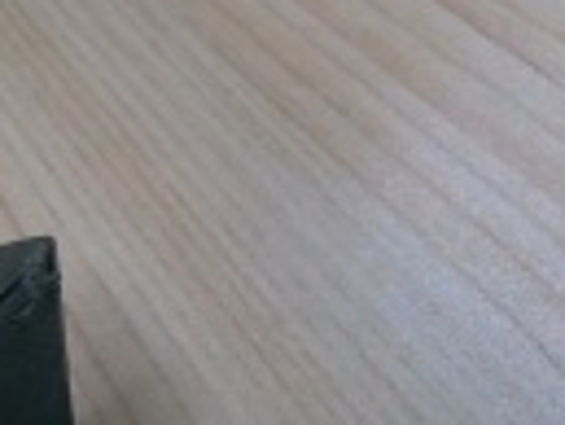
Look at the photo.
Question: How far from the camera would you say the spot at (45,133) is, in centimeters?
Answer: 12.2

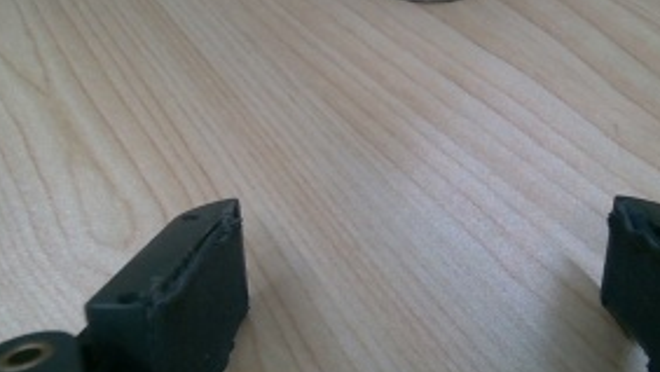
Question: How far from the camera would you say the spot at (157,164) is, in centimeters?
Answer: 12.3

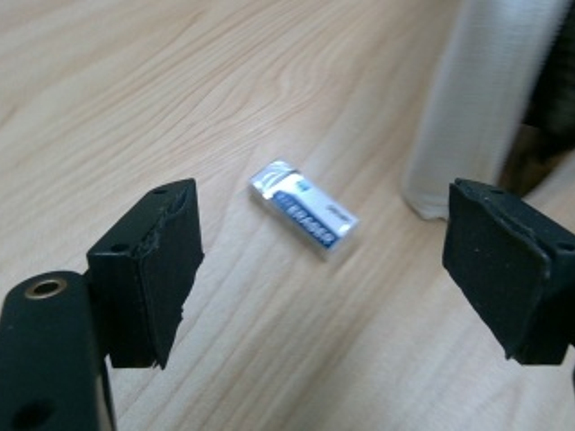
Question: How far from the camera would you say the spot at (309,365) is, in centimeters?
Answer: 12.7

